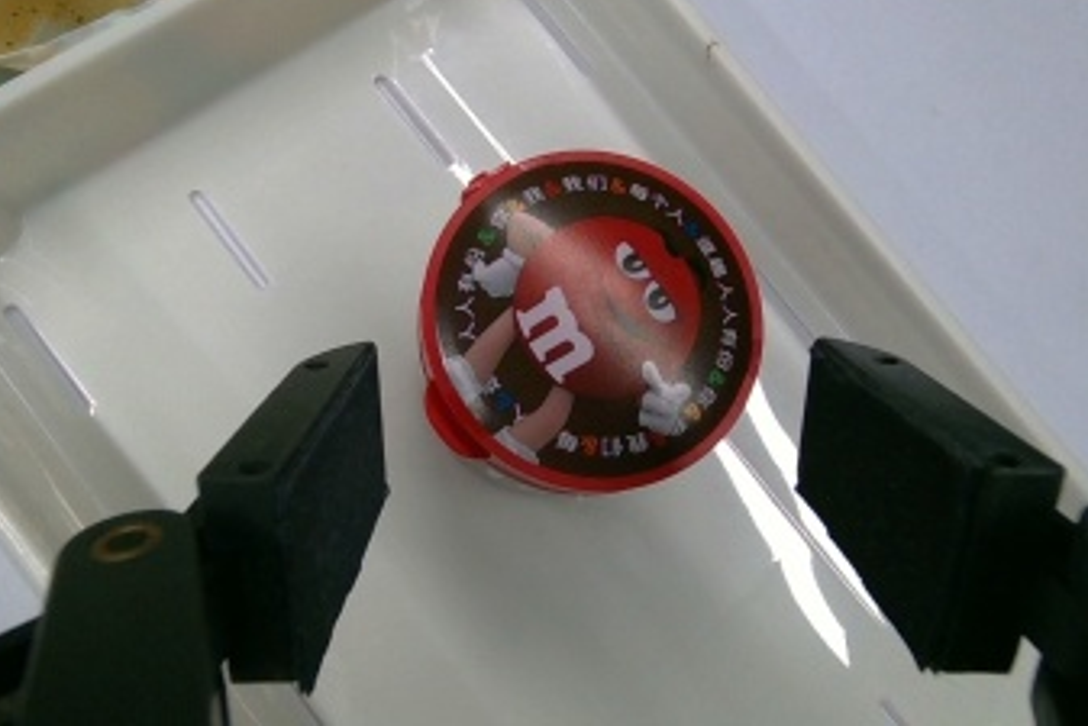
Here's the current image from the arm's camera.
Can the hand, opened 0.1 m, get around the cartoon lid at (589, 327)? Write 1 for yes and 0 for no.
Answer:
1
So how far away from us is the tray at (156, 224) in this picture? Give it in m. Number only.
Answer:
0.195
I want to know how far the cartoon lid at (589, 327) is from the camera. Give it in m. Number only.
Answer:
0.126
